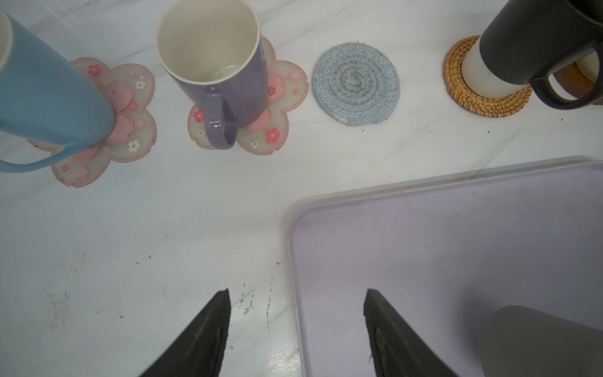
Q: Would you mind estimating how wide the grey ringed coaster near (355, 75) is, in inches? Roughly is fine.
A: Probably around 4 in.
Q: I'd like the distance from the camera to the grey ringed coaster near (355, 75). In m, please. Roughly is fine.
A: Estimated at 0.26 m.
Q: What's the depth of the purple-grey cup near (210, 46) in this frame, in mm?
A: The depth is 222 mm.
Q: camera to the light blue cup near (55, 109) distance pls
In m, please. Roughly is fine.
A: I'd estimate 0.18 m.
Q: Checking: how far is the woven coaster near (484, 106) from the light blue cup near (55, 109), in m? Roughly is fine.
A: Straight line: 0.44 m.
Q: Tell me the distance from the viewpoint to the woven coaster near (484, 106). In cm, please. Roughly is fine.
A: I'd say 26 cm.
